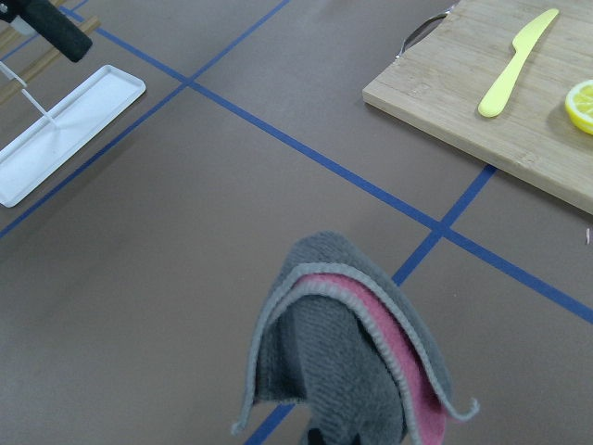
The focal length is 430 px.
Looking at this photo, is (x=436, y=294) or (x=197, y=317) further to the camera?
(x=197, y=317)

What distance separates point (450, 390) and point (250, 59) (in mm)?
505

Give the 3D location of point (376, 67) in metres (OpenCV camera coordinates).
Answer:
(0.094, -0.182, 0.508)

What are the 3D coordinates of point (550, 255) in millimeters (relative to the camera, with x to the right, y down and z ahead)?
(201, 27, 340)

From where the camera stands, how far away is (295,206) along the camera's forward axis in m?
0.428

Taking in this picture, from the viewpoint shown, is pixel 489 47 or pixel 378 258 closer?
pixel 378 258

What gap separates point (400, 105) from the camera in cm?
44.4

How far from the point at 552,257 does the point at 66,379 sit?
0.430 metres

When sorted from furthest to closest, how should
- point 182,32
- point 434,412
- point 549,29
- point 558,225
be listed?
point 182,32 → point 549,29 → point 558,225 → point 434,412

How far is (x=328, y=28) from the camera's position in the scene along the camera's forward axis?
0.573m

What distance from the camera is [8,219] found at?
523mm

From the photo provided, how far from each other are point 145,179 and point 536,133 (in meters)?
0.412

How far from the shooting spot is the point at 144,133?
0.548 m

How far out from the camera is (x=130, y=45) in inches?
26.55

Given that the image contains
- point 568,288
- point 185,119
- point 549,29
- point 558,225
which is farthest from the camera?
point 185,119

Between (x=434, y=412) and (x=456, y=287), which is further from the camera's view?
(x=456, y=287)

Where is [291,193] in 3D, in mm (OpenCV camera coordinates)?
(-6, -28, 438)

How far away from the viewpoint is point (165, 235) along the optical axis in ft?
1.473

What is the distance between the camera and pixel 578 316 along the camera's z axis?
1.022 ft

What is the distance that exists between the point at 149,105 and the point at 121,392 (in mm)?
373

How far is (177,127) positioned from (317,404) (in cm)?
46.1

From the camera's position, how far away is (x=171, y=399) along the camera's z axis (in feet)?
1.157

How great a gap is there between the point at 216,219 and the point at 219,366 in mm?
151
